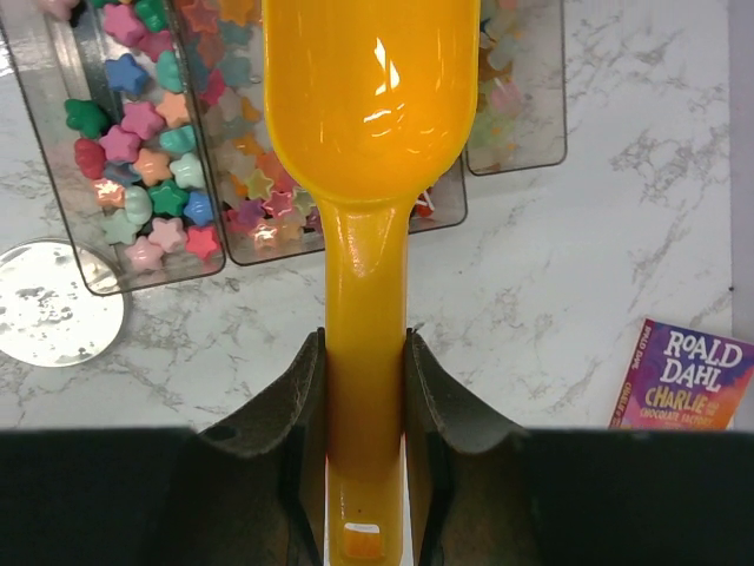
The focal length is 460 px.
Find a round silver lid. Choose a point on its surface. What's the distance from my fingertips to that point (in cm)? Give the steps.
Where the fingertips would meet: pixel (369, 348), depth ≈ 14.9 cm
Round silver lid: pixel (54, 302), depth ≈ 30.1 cm
Ahead = object depth - fingertip depth = 30.1 - 14.9 = 15.2 cm
Right of the fingertips ≈ -20.9 cm
Down from the fingertips ≈ -0.9 cm
Distance = sqrt(ahead^2 + right^2 + down^2) = sqrt(15.2^2 + (-20.9)^2 + (-0.9)^2) = 25.9 cm
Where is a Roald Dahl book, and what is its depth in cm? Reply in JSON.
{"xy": [683, 377], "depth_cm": 45.9}
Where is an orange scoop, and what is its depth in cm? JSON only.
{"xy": [365, 106], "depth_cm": 11.9}
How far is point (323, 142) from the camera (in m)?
0.121
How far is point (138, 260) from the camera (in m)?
0.302
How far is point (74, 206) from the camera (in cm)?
29.7
